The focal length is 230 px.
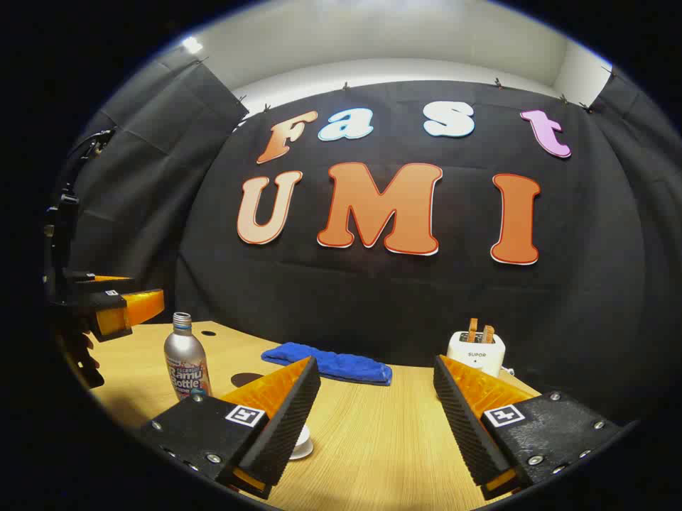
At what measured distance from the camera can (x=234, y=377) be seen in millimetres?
413

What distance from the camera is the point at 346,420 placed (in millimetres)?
303

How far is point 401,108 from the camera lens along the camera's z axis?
72.2 centimetres

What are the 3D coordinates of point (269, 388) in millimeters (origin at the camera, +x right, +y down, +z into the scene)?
(-43, 82, 102)

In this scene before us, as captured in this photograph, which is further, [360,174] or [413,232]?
[360,174]

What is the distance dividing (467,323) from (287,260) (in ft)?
1.989

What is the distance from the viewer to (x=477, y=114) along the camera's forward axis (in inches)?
22.48

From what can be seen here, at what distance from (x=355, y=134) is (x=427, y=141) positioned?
286 mm

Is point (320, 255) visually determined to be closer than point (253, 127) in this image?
Yes

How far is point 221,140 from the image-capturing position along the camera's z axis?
107.0cm

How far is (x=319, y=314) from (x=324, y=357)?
160 mm

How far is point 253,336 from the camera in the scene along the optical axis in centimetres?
76.9

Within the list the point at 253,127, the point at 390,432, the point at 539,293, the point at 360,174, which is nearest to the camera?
the point at 390,432

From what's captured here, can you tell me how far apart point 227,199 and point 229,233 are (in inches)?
7.94

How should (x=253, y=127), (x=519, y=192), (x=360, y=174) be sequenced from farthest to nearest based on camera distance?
1. (x=253, y=127)
2. (x=360, y=174)
3. (x=519, y=192)

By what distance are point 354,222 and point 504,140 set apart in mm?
613

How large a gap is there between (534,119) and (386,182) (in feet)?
2.258

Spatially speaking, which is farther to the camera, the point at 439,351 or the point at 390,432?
the point at 439,351

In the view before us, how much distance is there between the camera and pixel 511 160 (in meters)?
0.499

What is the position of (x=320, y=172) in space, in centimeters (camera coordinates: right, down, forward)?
(-8.1, -33.5, 76.8)

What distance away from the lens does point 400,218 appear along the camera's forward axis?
623 mm

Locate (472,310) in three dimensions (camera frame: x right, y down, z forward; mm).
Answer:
(351, 171, 526)

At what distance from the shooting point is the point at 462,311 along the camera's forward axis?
0.537m
